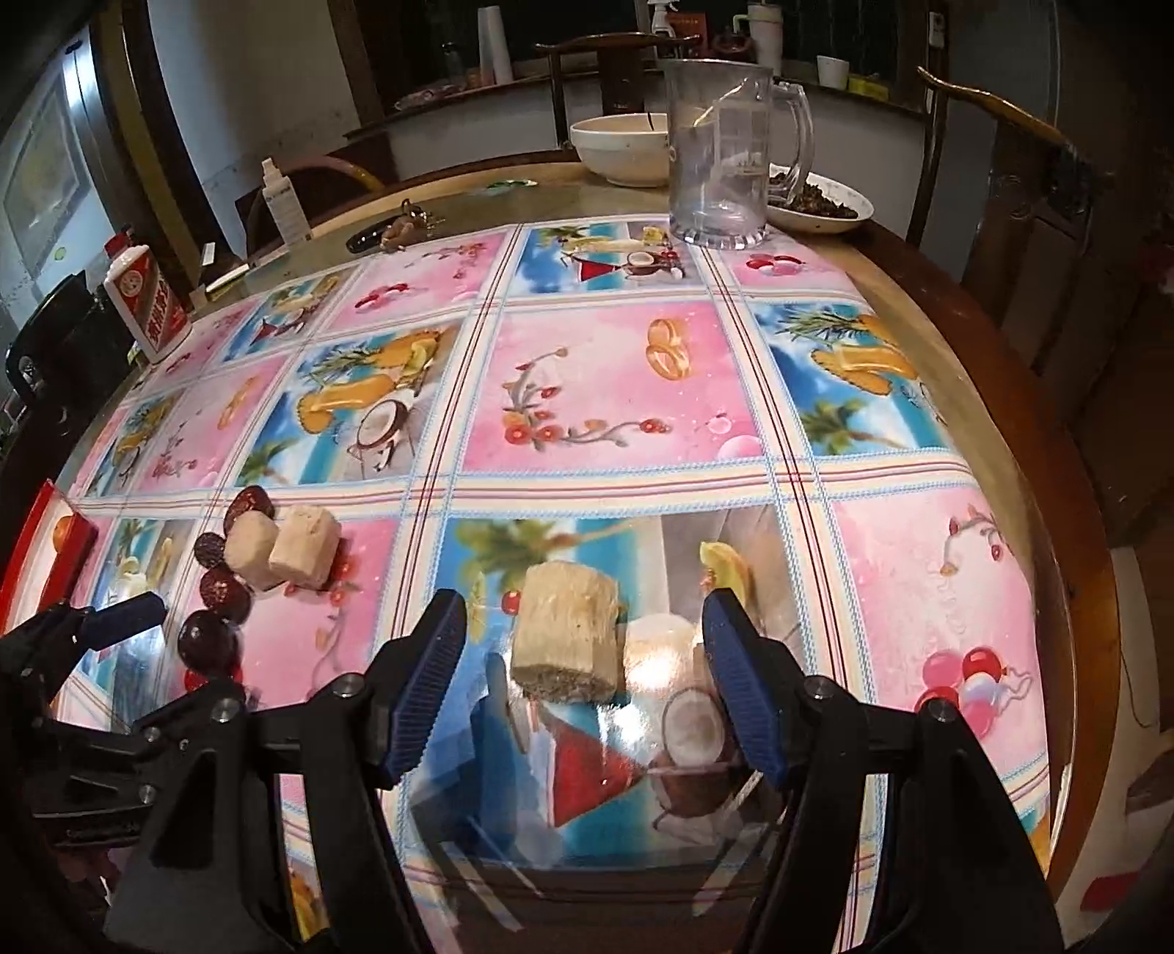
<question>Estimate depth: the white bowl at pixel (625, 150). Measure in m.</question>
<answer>approx. 0.400 meters</answer>
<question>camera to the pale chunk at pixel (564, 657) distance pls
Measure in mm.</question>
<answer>approx. 112 millimeters</answer>
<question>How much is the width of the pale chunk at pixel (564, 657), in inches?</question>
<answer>approx. 1.1 inches</answer>
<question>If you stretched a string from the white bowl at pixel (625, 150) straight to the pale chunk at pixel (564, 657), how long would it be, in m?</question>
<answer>approx. 0.508 meters</answer>
